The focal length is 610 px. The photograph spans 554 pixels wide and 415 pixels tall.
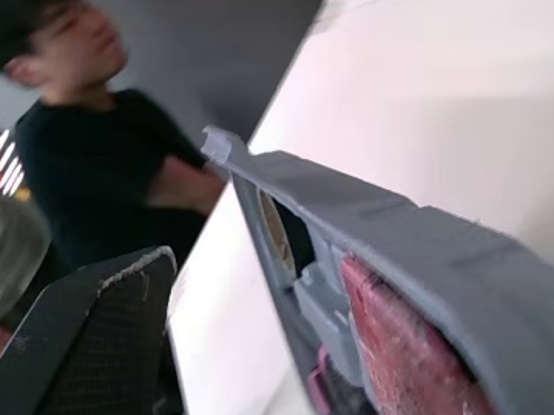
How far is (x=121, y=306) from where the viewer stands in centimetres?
8.0

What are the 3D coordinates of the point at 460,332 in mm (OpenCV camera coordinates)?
(19, 13, 62)

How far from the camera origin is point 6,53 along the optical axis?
0.948 m

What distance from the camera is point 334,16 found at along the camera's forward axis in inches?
25.00

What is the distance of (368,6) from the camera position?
1.713 ft

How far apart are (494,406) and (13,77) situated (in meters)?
1.044

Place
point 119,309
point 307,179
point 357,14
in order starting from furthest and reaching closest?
point 357,14 → point 307,179 → point 119,309

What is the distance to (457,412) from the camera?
2.66 inches

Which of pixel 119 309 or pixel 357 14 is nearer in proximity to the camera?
pixel 119 309

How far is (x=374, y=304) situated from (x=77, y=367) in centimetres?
4.2

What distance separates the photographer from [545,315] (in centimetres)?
6.1

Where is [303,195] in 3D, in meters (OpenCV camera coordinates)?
(0.005, -0.002, 0.118)

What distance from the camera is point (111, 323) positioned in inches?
2.99

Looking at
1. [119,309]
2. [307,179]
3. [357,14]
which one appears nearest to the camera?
[119,309]

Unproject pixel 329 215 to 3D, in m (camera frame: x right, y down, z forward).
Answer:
(0.009, 0.001, 0.103)

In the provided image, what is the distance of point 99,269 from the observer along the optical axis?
8.5 centimetres

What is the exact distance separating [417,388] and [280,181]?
61 millimetres

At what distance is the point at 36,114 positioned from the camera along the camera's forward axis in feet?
3.429

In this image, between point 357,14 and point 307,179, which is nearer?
point 307,179

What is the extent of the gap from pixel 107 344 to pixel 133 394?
10 mm

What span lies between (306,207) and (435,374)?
0.154ft

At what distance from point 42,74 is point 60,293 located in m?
0.993
